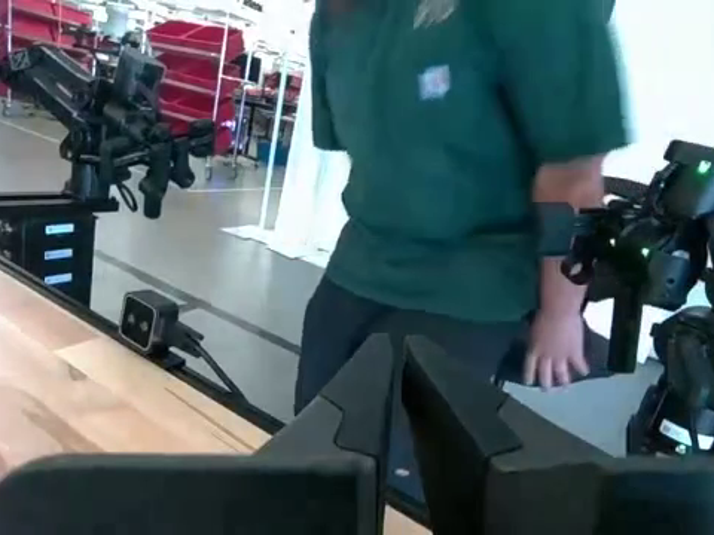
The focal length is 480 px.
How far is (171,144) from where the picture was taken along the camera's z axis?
0.77 metres

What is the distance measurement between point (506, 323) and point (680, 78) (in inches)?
89.25

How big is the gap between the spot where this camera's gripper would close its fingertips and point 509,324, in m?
0.54

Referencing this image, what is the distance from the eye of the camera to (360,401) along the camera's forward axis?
0.233ft

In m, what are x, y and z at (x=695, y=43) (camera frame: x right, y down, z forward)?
(1.534, -1.015, 2.166)

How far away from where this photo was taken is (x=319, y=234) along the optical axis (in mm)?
3356

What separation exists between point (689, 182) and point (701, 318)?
0.401ft

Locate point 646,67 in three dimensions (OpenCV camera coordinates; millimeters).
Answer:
(1356, -937, 2241)

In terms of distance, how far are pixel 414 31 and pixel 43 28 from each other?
3.84 metres

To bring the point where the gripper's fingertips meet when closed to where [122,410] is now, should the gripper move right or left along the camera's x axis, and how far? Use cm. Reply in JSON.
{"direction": "left", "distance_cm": 19.4}

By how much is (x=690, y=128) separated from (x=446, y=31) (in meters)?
2.28

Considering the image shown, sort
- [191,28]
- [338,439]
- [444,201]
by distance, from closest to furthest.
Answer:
[338,439]
[444,201]
[191,28]

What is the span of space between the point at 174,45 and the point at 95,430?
3632mm

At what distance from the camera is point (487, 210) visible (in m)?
0.59

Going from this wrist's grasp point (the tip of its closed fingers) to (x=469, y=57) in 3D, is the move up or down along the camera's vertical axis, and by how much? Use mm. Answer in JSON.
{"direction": "up", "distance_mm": 249}

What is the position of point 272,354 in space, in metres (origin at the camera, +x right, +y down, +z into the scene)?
(-0.363, 0.377, 2.079)

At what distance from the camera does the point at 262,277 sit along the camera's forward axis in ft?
9.45

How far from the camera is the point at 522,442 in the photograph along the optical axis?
0.198 feet

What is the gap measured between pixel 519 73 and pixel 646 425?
378 mm

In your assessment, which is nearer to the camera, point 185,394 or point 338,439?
point 338,439

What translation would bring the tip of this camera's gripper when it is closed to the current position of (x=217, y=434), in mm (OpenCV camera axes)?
(-120, 112, 269)

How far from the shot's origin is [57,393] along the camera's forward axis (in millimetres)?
374

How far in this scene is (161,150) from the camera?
771 mm

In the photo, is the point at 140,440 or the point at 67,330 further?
the point at 67,330

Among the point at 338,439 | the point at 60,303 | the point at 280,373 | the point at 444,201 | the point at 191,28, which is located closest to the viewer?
the point at 338,439

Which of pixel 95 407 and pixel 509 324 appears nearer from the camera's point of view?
pixel 95 407

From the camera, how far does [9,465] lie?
300 mm
